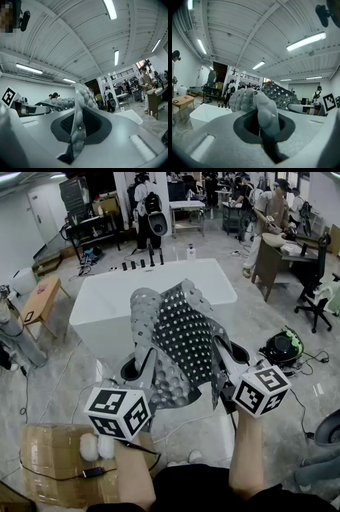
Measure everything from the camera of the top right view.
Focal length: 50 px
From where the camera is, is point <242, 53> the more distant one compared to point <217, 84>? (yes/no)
no
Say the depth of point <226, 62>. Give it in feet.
10.2 feet
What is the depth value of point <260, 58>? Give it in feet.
7.8 feet
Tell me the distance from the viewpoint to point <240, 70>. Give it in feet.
11.9 feet
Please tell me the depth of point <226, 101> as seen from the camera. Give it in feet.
8.3 feet
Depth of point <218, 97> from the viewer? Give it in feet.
9.0 feet
